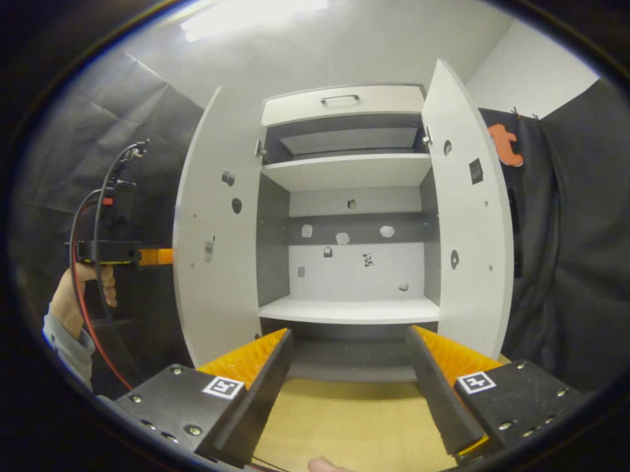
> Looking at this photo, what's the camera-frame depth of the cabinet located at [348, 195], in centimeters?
80.3 cm
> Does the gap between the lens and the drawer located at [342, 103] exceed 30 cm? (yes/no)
yes
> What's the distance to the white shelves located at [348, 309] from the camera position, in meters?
0.608 m
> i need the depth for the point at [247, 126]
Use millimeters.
495 mm
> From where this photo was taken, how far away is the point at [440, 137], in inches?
15.1 in
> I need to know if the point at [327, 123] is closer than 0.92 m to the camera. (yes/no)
yes
